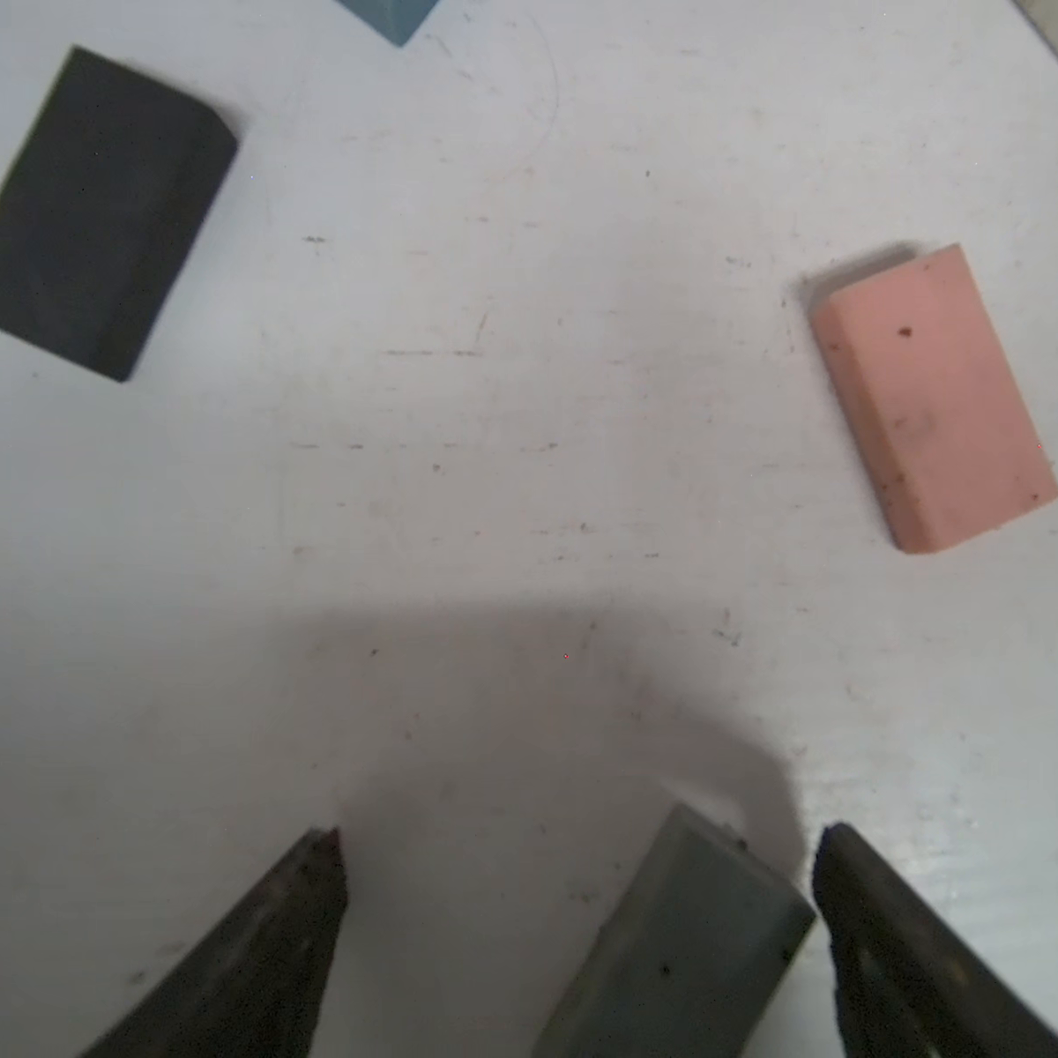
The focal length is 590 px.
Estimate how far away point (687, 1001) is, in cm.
8.9
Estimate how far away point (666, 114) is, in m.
0.11
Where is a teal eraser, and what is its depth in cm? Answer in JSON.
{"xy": [696, 945], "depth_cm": 9.0}
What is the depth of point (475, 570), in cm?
10.1
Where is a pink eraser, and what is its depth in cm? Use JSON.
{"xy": [931, 398], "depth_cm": 9.7}
